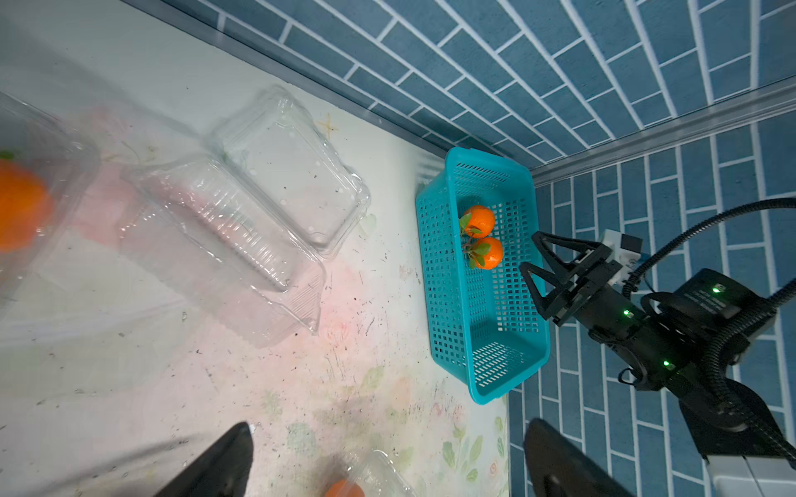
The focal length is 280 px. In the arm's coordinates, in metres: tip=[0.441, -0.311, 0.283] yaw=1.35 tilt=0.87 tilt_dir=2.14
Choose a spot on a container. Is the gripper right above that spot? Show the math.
Container: pixel (269, 142)
Spot straight below the gripper: (229, 337)
Gap right in the image ≈ 0.031 m
Gap up in the image ≈ 0.218 m
Image right, in the arm's axes = (cos(yaw), sin(yaw)) = (cos(1.35), sin(1.35)) = (0.219, 0.976)
Image up, in the arm's axes = (-sin(yaw), cos(yaw)) = (-0.976, 0.219)
Move = gap right * image right + gap up * image up = 0.031 * (0.219, 0.976) + 0.218 * (-0.976, 0.219) = (-0.206, 0.078) m
Target = tip + move = (0.441, -0.311) + (-0.206, 0.078) = (0.235, -0.233) m
Length of the move = sqrt((-0.206)^2 + 0.078^2) = 0.220 m
Lined up (within 0.02 m)? 0.220 >= 0.02, so no
